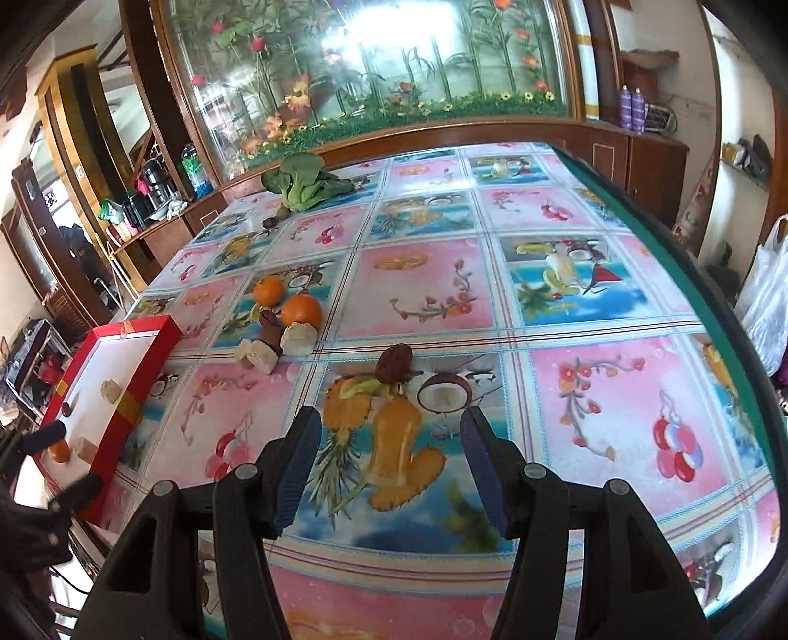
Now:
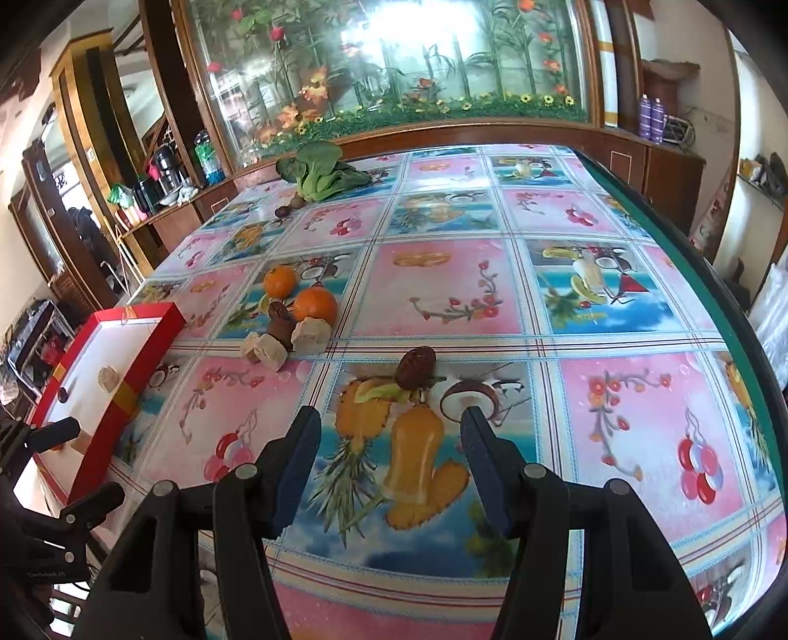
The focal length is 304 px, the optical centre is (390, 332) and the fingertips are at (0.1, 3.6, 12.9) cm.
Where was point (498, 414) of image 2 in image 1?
[471, 402]
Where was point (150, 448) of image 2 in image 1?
[154, 452]
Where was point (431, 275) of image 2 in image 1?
[409, 277]
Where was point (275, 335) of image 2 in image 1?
[266, 341]
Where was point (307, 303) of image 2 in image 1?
[294, 309]
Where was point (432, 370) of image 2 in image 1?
[409, 365]
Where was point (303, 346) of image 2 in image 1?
[292, 349]
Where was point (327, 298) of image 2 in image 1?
[313, 304]
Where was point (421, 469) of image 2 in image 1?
[400, 455]
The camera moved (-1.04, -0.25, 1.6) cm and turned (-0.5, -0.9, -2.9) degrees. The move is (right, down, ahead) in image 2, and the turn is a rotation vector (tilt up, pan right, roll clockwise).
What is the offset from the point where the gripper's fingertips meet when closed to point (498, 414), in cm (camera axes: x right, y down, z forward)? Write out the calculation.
Same point in image 1: (471, 402)
Lens distortion: too large to triangulate
Depth by eye ≈ 15.2 cm
Right of the camera ≈ 5.8 cm
Down from the camera ≈ 4.4 cm
Offset = (right, down, depth) - fingertips = (5.8, 4.4, 15.2) - (0.1, 3.6, 12.9) = (5.7, 0.8, 2.3) cm
Between the fingers? no
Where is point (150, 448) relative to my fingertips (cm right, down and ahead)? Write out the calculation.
Same point in image 1: (154, 452)
Lens distortion: too large to triangulate
Depth by eye ≈ 17.3 cm
Right of the camera ≈ -19.2 cm
Down from the camera ≈ 9.2 cm
Offset = (right, down, depth) - fingertips = (-19.2, 9.2, 17.3) - (0.1, 3.6, 12.9) = (-19.3, 5.6, 4.4) cm
Between the fingers? no
